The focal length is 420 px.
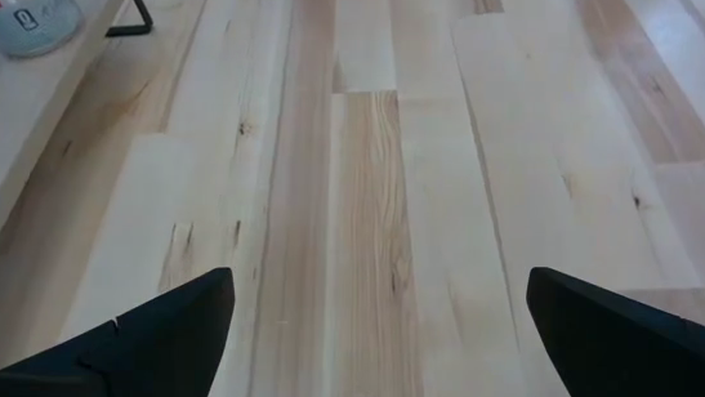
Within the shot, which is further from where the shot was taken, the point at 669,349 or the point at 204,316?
the point at 204,316

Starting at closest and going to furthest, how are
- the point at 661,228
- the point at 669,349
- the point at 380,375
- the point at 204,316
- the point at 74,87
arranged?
the point at 669,349
the point at 204,316
the point at 380,375
the point at 661,228
the point at 74,87

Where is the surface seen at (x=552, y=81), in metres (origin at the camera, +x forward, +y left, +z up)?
(0.272, -0.128, 0.074)

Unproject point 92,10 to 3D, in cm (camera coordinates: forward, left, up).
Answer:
(27.9, 17.5, 12.6)

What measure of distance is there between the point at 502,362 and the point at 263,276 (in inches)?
4.64

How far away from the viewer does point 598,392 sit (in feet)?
0.27

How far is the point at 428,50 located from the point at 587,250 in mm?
169

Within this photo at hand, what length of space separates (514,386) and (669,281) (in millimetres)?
91

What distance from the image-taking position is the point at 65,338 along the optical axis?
19.6cm

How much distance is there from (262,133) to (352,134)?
57 millimetres

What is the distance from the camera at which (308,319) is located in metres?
0.20

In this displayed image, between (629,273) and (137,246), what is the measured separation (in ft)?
0.82

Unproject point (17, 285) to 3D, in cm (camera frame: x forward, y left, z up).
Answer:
(21.4, 17.8, -4.6)

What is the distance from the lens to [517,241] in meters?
0.21

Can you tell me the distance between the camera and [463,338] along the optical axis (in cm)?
18.5

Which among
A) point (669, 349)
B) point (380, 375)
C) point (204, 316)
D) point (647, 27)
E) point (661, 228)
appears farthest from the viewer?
point (647, 27)

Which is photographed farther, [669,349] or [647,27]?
[647,27]

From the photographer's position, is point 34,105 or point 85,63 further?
point 85,63

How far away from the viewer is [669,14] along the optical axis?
0.30 m

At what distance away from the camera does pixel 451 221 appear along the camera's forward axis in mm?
219

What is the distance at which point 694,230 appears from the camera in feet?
0.68

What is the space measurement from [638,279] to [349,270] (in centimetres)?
13.6

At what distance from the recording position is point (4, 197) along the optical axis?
0.20 meters
